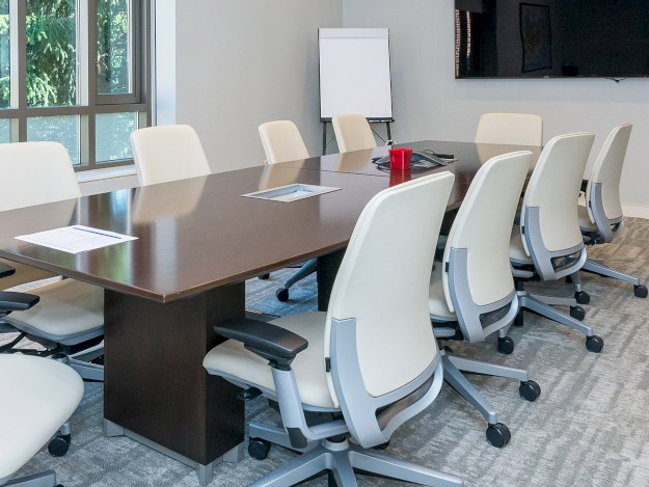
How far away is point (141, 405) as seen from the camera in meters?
2.63

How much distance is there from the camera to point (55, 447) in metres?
2.56

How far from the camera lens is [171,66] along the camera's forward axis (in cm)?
627

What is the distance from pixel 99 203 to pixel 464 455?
160 centimetres

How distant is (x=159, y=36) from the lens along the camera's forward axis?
630 centimetres

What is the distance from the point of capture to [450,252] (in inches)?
106

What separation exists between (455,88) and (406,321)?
20.5ft

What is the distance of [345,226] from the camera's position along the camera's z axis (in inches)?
106

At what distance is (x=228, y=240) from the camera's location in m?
2.43

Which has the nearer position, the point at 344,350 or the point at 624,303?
the point at 344,350

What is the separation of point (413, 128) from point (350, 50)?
1.06 metres

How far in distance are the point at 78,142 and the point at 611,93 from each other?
461 cm

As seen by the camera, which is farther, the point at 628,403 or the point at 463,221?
the point at 628,403

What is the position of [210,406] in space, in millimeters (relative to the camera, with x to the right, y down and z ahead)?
(-353, 500, 2466)

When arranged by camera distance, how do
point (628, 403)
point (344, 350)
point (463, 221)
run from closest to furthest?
1. point (344, 350)
2. point (463, 221)
3. point (628, 403)

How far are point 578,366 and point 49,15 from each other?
4.15 m

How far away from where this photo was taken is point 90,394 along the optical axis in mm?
3121

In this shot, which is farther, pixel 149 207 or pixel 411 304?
pixel 149 207

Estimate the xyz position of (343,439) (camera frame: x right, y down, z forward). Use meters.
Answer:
(0.05, 0.57, 2.37)

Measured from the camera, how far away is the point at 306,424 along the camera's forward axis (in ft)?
6.65

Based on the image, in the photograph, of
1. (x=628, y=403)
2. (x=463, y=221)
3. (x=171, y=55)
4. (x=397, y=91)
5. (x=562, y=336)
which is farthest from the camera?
(x=397, y=91)

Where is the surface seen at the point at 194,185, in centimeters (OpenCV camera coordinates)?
(-59, -26, 359)

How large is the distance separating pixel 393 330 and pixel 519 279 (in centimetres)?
213
